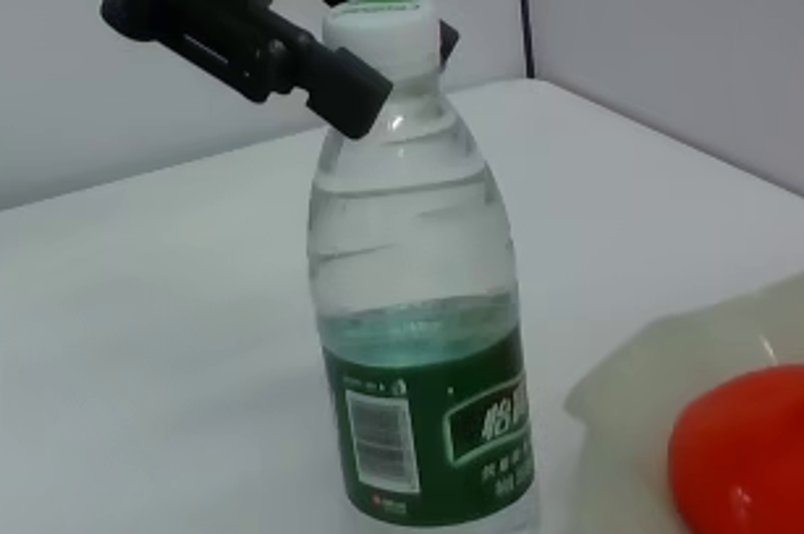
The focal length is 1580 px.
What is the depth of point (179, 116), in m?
0.916
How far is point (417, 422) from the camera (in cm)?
45.6
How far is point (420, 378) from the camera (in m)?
0.451
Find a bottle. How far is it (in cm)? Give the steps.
Pixel: (412, 247)
Edges: (317, 310), (517, 288)
Apparent size = √((517 − 317)² + (310 − 288)²) = 201 px
Actual size ≈ 5.9 cm
Distance from the camera = focal length × actual size / apparent size = 1580 × 5.9 / 201 = 46.4 cm
